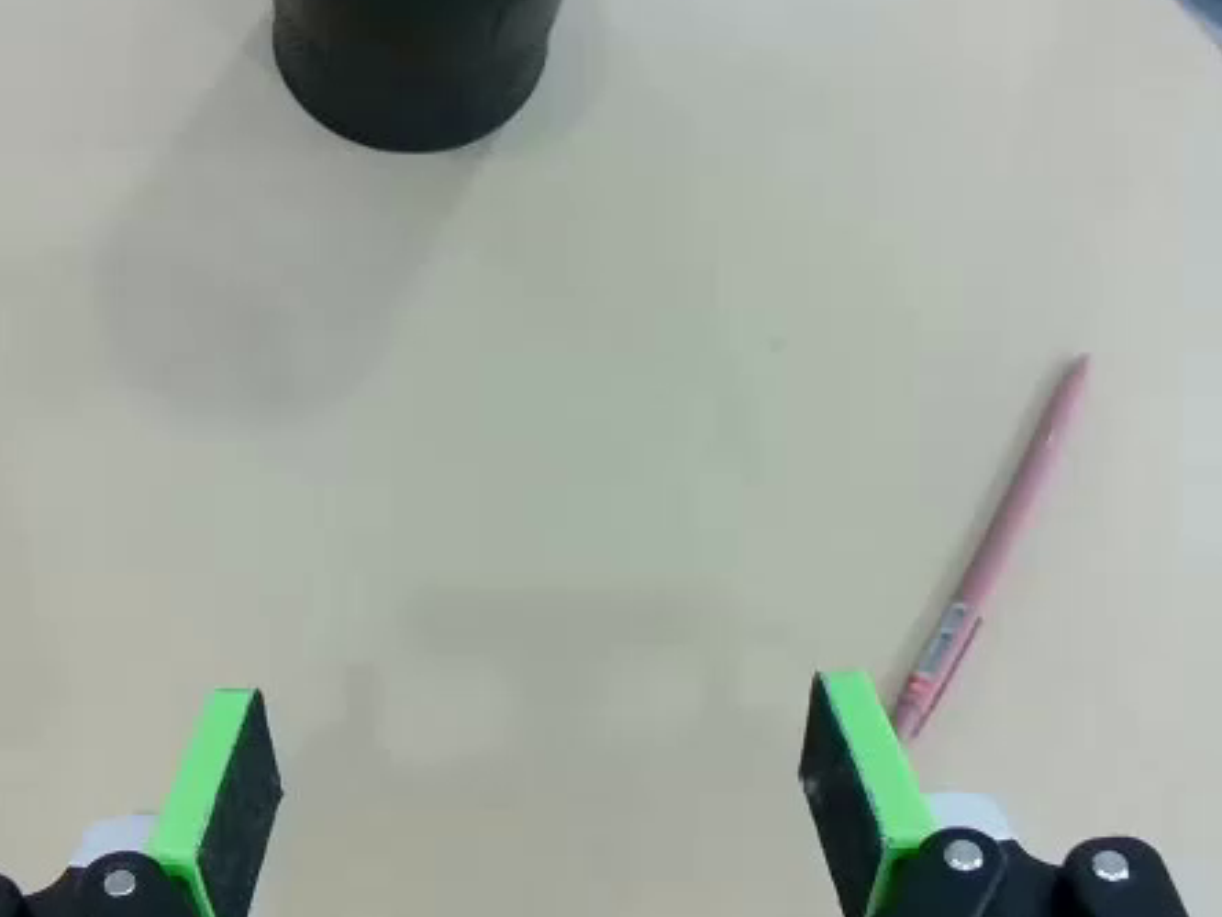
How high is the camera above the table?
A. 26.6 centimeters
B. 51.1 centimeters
A
